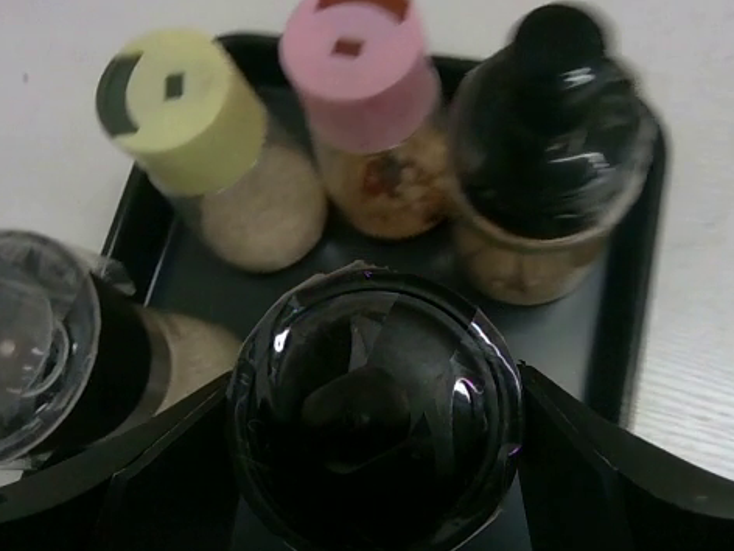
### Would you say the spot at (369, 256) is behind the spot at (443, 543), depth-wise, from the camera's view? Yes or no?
yes

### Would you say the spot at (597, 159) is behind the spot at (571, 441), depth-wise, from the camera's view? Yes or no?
yes

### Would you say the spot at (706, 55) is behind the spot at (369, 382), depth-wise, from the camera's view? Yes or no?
yes

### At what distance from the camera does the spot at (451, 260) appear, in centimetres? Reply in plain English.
Looking through the camera, the spot at (451, 260) is about 28.3 centimetres away.

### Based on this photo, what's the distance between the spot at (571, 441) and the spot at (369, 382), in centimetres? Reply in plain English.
The direct distance between the spot at (571, 441) and the spot at (369, 382) works out to 3.7 centimetres.

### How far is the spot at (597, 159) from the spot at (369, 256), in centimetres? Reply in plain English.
Straight-line distance, the spot at (597, 159) to the spot at (369, 256): 14.0 centimetres.

